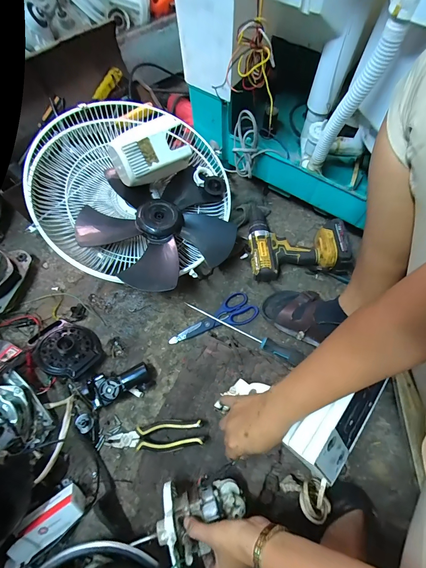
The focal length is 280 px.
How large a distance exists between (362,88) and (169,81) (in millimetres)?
602

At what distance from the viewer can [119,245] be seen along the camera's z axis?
61.4cm

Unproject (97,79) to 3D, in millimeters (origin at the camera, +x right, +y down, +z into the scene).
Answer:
(-299, -528, 725)

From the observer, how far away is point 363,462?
538 mm

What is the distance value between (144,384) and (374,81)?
25.88 inches

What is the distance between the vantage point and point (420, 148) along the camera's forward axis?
0.297 meters

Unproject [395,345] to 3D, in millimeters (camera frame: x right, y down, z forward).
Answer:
(175, 59, 269)

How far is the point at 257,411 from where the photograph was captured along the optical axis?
0.384m

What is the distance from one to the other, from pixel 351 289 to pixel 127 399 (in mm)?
491

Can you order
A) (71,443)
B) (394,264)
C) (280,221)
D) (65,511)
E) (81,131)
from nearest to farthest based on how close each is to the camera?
(394,264) < (65,511) < (71,443) < (81,131) < (280,221)

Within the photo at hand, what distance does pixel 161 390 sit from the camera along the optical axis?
59.4 centimetres

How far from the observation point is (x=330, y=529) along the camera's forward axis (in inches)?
15.98

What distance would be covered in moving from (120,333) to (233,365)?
0.267 meters

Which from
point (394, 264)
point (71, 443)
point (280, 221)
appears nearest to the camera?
point (394, 264)

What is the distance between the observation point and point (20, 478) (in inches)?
18.85

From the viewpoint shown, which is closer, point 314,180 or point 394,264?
point 394,264

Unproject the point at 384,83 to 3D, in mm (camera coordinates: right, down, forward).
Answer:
(263, -307, 431)

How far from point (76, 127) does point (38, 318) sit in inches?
17.39

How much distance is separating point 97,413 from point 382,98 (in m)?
0.775

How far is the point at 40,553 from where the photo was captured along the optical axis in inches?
17.92

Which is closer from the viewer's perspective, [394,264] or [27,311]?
[394,264]

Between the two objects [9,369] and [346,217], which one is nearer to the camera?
[9,369]

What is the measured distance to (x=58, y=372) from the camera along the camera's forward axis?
0.559m
